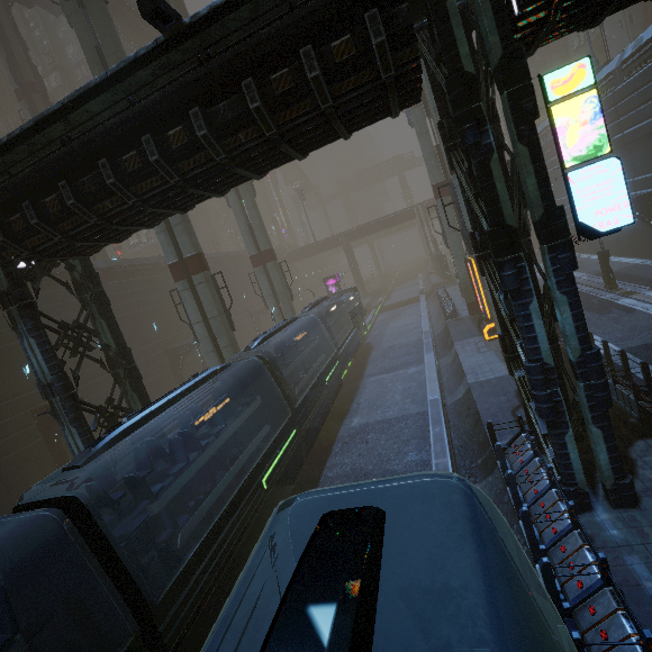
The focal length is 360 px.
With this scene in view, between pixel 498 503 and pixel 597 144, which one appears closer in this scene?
pixel 597 144

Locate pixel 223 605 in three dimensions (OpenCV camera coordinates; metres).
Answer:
(-2.45, 6.65, 8.75)

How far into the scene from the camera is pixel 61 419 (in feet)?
37.2

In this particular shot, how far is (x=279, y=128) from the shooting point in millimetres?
7900

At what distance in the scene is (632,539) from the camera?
7270mm

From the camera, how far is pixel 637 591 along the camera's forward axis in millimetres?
6367

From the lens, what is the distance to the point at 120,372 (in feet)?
44.9

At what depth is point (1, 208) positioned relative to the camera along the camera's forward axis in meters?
9.50

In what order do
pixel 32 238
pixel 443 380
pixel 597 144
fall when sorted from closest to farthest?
pixel 597 144, pixel 32 238, pixel 443 380

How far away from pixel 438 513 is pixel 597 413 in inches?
241

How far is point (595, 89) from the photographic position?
252 inches

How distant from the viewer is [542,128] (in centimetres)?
3738

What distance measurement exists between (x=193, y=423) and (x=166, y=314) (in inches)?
1133

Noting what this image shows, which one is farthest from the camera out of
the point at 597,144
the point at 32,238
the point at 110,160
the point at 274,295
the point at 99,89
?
the point at 274,295

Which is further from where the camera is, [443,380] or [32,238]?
[443,380]

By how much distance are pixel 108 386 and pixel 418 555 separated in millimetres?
29291

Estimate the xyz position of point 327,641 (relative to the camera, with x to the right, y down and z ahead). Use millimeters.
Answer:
(8, 1625, 1898)

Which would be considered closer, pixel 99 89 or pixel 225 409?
pixel 99 89

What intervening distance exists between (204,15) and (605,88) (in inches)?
1227

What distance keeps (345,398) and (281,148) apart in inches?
679

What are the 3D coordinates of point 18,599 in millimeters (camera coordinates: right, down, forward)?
(-5884, 5230, 7037)

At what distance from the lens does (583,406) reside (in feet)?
25.3

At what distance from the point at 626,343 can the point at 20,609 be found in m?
20.7
